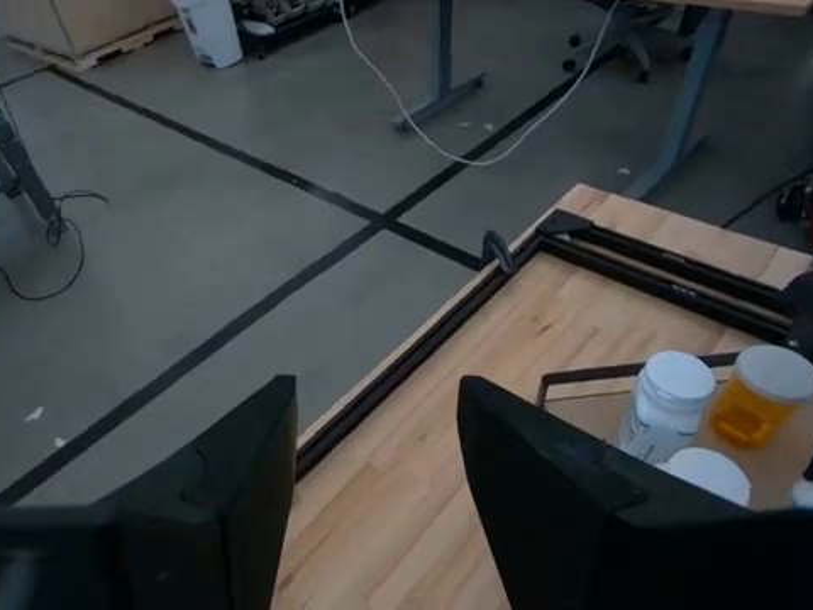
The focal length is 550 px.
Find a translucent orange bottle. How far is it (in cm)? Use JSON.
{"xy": [774, 383], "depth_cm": 35.2}
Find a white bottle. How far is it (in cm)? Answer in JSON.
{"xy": [676, 382], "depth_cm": 34.1}
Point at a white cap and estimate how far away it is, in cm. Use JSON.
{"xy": [702, 466], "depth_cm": 30.1}
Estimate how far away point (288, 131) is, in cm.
307.6
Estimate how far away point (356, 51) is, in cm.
381.7
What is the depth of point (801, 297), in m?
0.296
